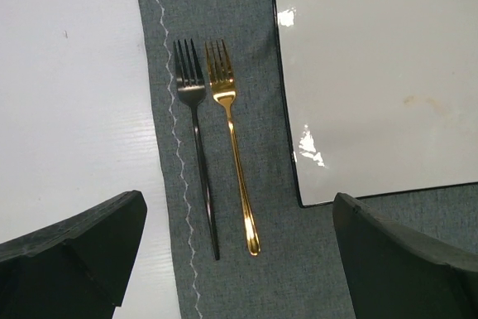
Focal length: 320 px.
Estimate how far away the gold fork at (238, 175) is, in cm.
32.1
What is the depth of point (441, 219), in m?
0.333
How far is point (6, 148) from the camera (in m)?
0.323
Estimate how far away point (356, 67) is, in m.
0.314
